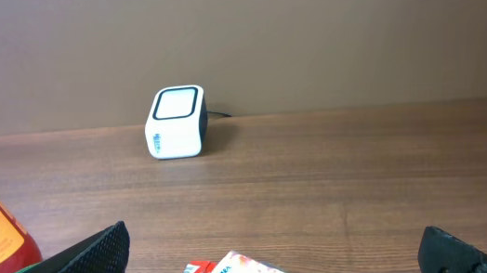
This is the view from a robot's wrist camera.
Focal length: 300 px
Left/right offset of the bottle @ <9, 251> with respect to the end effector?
0.240 m to the left or so.
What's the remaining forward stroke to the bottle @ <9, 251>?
Roughly 0.127 m.
